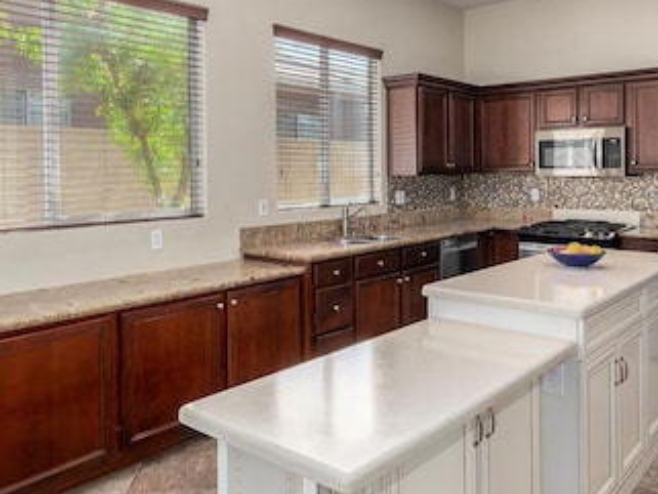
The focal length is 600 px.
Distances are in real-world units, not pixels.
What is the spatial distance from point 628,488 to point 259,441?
2.04 meters

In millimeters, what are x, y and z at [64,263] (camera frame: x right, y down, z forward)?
(-1372, 69, 3193)

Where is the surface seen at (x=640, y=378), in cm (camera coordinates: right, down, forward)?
(140, 57, 274)

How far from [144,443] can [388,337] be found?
5.12ft

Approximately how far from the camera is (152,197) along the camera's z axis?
3.58m

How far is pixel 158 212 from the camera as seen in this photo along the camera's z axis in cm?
362

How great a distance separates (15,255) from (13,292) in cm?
18

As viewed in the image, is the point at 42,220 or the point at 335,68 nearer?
the point at 42,220

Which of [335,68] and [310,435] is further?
[335,68]

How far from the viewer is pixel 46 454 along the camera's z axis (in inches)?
108

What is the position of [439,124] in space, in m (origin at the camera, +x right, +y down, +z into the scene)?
(1.00, -1.12, 5.29)

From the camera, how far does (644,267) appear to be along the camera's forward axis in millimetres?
2943

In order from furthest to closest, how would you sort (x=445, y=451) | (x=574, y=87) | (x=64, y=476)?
(x=574, y=87) > (x=64, y=476) > (x=445, y=451)

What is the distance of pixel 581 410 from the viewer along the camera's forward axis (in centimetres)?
222

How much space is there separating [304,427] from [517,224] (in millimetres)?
4754

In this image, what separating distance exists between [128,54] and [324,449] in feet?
9.11

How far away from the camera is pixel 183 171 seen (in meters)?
3.71

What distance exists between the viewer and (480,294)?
7.83 ft

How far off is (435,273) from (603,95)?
2146 millimetres

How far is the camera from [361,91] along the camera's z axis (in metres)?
5.05

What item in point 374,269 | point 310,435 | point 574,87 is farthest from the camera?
point 574,87

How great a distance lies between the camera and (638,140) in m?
4.89

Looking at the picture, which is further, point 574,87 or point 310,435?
point 574,87
